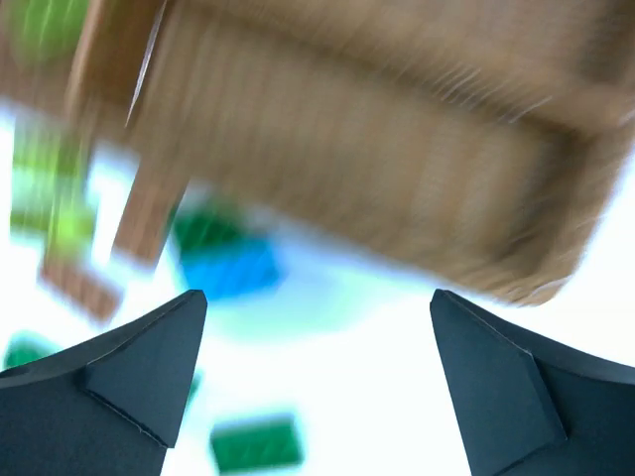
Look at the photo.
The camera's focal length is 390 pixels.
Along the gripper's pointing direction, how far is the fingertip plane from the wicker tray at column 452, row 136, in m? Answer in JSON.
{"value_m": 0.120}
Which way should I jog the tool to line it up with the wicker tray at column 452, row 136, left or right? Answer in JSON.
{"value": "right"}
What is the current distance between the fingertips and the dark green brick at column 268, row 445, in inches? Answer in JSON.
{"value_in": 7.1}
